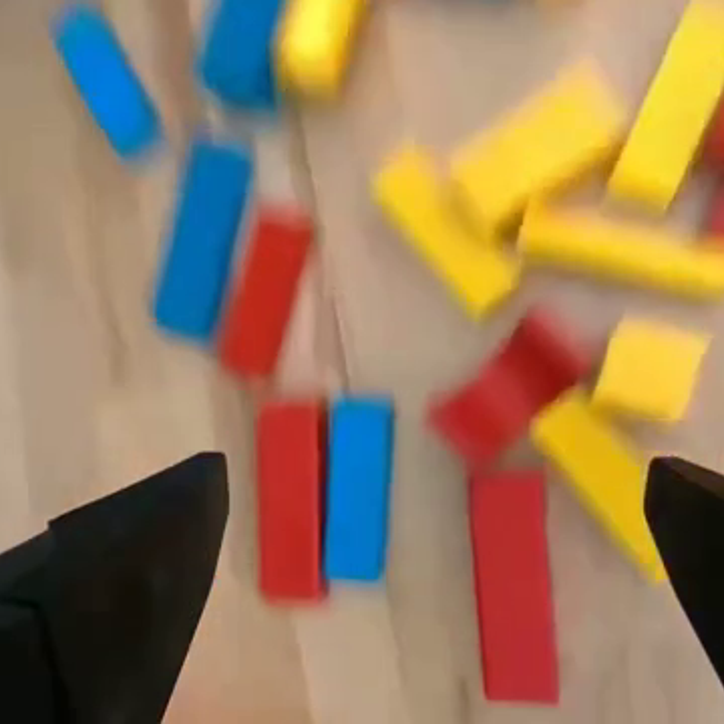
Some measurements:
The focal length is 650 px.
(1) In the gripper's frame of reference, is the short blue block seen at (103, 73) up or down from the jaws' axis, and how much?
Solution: The up/down move of the end effector in its own frame that lines it up with the short blue block seen at (103, 73) is 3.1 inches up.
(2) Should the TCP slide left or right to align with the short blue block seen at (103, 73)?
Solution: From what I can see, left.
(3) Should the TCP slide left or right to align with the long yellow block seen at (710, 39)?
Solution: From what I can see, right.
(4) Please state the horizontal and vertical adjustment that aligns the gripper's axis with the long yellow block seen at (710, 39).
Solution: It's 4.3 inches to the right and 3.3 inches up.
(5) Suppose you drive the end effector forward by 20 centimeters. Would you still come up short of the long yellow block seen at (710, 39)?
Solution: No.
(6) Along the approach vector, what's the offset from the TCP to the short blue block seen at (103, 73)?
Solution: Something like 9.9 inches.
